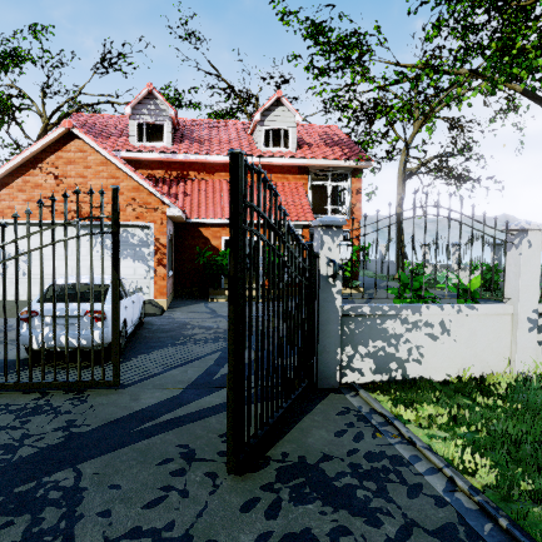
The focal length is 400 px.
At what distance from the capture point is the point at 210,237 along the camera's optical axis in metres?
17.1

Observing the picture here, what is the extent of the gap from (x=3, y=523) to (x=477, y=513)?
12.3 ft

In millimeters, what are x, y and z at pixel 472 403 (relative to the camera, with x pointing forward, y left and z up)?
(5877, -2829, -1870)

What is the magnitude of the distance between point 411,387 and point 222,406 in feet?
10.1

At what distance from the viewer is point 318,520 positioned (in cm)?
318

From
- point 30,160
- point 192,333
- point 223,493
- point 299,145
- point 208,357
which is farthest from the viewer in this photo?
point 299,145

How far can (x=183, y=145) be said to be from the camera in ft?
61.9

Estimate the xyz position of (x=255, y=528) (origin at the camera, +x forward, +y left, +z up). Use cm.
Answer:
(304, 12, -195)

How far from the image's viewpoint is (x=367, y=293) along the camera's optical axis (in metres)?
19.5

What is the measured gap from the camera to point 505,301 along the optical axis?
7010 millimetres

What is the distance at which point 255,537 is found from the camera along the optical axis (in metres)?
2.95

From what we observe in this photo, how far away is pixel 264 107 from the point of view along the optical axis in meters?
18.9

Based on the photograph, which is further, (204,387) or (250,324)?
(204,387)

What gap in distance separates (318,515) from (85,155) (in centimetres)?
1251

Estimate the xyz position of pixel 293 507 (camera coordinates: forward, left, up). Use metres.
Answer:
(3.32, -0.17, -1.94)

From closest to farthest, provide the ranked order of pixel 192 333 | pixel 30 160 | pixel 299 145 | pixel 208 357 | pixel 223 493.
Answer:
1. pixel 223 493
2. pixel 208 357
3. pixel 192 333
4. pixel 30 160
5. pixel 299 145

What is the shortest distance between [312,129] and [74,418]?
21.5 m

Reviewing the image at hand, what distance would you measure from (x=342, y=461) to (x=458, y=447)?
4.66 ft

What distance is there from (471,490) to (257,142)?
17897 millimetres

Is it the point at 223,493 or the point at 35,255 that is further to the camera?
the point at 35,255

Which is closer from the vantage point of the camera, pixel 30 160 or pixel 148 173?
pixel 30 160

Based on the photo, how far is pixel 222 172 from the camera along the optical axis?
19.1 m

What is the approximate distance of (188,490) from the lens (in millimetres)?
3472
